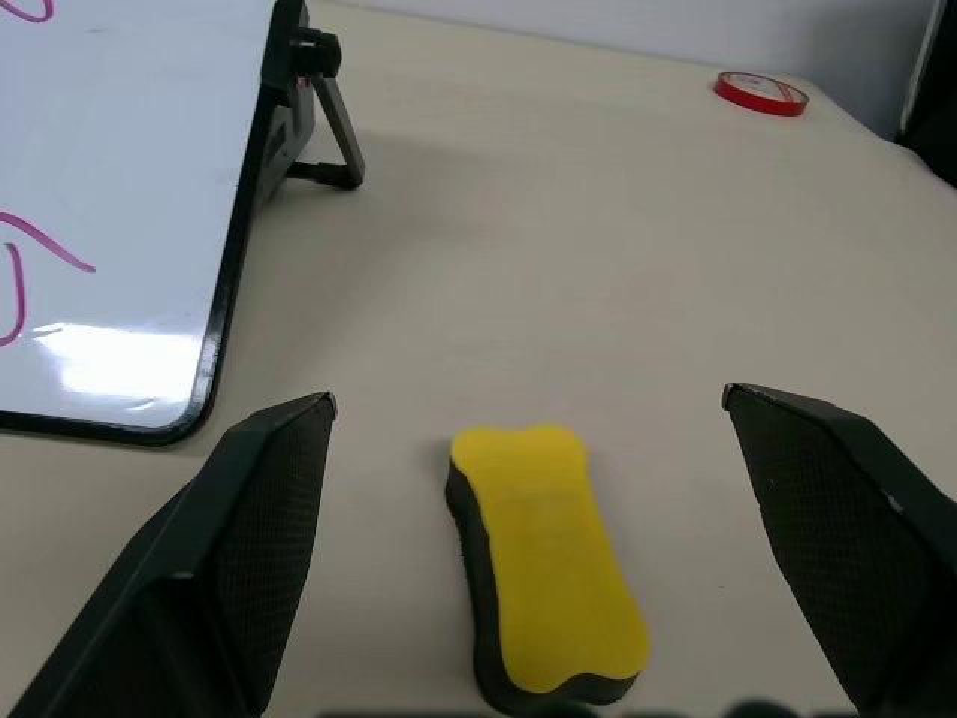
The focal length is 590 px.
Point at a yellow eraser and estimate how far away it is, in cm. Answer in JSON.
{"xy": [559, 624], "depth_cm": 14.0}
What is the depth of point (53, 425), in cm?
16.5
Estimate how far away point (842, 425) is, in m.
0.07
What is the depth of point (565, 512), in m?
0.16
